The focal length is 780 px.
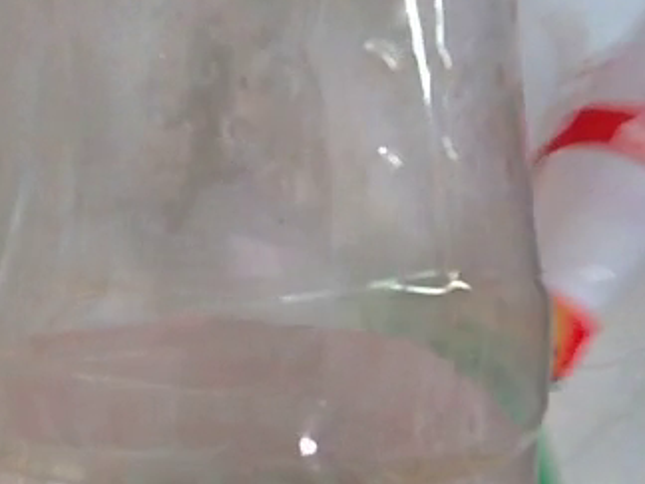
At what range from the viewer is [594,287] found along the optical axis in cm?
24.2

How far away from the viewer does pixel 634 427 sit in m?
0.294

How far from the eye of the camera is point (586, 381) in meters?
0.281

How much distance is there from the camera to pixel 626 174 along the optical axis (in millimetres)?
240

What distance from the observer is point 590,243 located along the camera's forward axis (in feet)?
0.784
